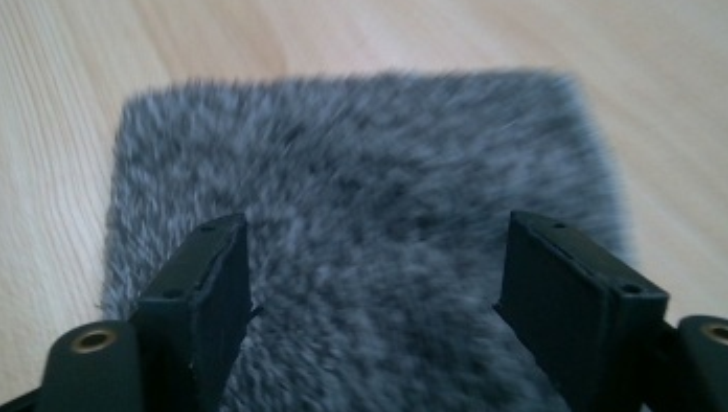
Which one is deeper in the image, pixel <536, 243> or pixel <471, 390>?

pixel <471, 390>

Which one is deeper in the image, pixel <544, 243> or pixel <105, 136>?

pixel <105, 136>

Which one is deeper in the image, pixel <689, 333> or pixel <542, 107>?

pixel <542, 107>

How far does pixel <316, 136> lie from the point of view of this shot in millimeters?

161

I'd like to know the distance between pixel <105, 136> and pixel <536, 243>. (Unit: millimeters)

143

